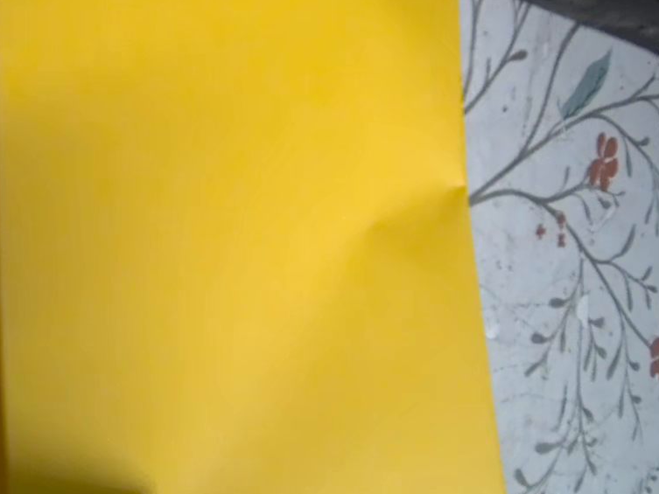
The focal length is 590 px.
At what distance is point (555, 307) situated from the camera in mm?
184

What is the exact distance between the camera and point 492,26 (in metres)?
0.15

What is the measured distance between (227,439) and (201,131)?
4.9 centimetres

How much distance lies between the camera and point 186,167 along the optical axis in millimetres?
87

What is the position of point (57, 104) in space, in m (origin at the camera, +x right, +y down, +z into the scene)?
(-0.036, -0.018, 0.072)

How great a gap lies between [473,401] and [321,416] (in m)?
0.05

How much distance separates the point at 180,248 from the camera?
3.50 inches

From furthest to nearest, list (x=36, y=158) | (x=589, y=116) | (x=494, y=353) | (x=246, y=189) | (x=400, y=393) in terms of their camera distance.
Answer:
(x=589, y=116) > (x=494, y=353) > (x=400, y=393) > (x=246, y=189) > (x=36, y=158)

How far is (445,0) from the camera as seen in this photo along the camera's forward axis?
13.0cm

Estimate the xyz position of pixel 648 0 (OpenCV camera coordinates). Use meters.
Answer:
(0.056, -0.044, 0.132)

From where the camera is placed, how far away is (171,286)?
8.9cm

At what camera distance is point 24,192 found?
0.07m

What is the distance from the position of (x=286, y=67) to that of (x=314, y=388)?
54 mm

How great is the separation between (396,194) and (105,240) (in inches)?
2.48

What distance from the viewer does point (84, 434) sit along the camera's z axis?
0.08 m

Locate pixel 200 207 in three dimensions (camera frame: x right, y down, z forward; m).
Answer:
(-0.020, -0.006, 0.090)

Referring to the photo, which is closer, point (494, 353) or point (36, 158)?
point (36, 158)

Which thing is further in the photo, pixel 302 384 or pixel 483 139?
pixel 483 139

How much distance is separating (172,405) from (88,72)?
50 millimetres

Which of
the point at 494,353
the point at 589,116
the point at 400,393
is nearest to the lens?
the point at 400,393

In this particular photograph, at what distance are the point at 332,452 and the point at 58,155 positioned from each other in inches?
2.97

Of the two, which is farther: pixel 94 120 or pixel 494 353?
pixel 494 353

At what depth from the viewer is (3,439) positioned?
0.07 m
